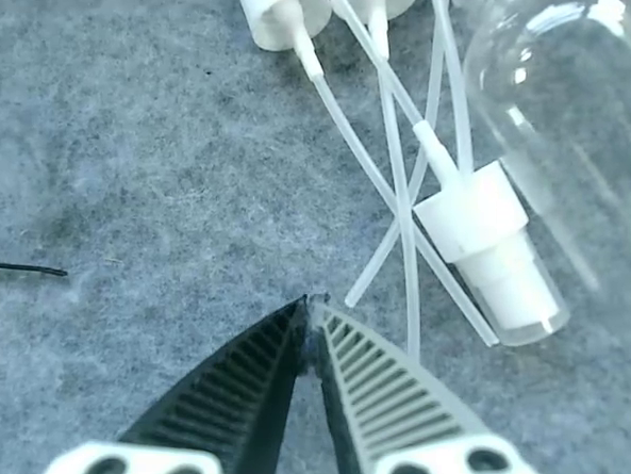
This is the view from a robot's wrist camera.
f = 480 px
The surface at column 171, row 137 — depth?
It's roughly 5.6in from the lens.

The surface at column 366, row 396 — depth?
It's roughly 3.7in from the lens.

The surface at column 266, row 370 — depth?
It's roughly 4.1in from the lens.

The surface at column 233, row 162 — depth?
It's roughly 5.5in from the lens.

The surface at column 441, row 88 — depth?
It's roughly 5.1in from the lens.

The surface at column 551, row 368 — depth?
It's roughly 4.8in from the lens.

